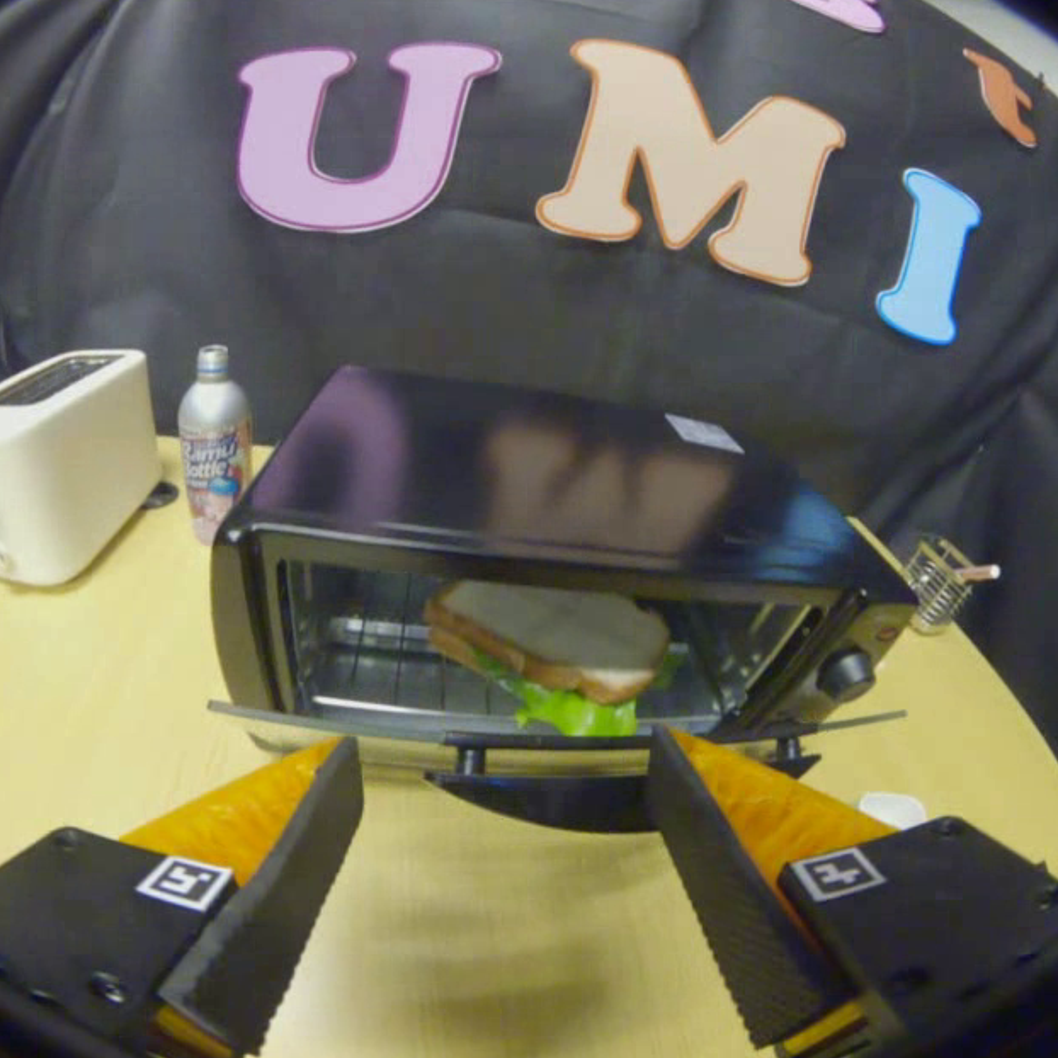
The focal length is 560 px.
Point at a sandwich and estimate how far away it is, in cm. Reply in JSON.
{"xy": [563, 643], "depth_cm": 26.3}
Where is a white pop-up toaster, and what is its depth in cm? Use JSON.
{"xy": [50, 456], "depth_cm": 29.0}
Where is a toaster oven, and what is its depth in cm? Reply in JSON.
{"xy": [443, 482], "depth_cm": 22.7}
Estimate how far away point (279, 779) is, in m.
0.113
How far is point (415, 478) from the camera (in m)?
0.225
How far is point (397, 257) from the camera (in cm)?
53.2
